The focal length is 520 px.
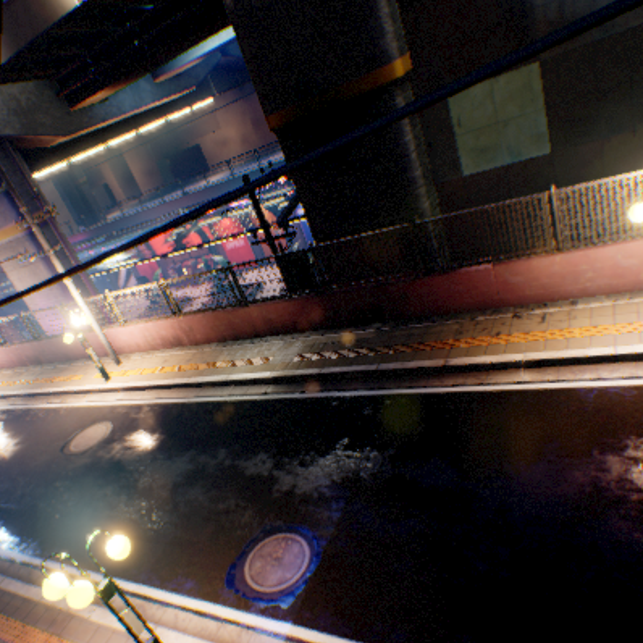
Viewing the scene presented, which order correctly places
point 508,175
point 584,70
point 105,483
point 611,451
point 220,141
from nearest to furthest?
point 611,451 < point 105,483 < point 584,70 < point 508,175 < point 220,141

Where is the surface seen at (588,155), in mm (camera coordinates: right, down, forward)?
(9051, -5542, 19847)

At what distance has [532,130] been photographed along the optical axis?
20049 millimetres

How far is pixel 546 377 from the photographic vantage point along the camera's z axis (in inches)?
369

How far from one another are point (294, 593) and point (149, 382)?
9.16 meters

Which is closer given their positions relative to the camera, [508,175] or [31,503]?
[31,503]

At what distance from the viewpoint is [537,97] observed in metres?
19.5

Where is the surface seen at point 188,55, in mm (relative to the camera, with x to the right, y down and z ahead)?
(-5917, -11293, 23046)

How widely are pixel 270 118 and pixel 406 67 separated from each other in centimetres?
321

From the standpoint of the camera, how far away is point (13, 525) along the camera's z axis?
414 inches

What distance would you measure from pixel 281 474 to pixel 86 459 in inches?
234

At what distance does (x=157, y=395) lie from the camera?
14.0 metres

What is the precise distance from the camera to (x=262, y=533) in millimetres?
8049

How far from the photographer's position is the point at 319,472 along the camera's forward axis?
8.98 meters

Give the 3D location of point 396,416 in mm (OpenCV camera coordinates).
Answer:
(1341, 1819, 9737)

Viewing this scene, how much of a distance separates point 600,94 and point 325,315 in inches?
499

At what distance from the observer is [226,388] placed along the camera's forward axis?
42.4 ft

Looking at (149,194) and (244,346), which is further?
(149,194)

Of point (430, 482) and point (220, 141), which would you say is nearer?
point (430, 482)

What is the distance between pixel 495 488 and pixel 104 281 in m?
47.8

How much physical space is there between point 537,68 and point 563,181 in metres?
3.95

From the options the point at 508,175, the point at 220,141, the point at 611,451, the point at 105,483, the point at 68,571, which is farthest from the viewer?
the point at 220,141

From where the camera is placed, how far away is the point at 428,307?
12.1 m
